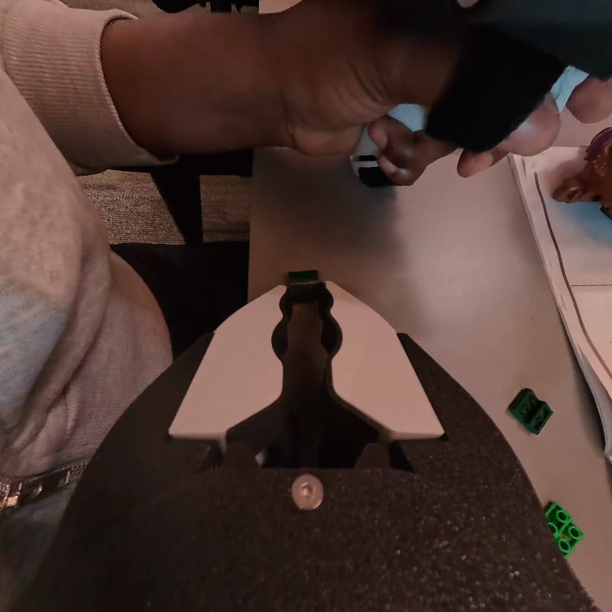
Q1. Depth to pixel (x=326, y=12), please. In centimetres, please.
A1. 9.0

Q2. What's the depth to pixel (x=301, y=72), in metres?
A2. 0.102

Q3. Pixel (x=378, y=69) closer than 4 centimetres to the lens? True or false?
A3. False.

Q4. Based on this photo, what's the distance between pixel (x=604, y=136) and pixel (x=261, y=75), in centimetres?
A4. 21.0

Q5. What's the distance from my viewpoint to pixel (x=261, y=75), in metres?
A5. 0.112

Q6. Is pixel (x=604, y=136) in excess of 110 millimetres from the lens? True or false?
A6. True.

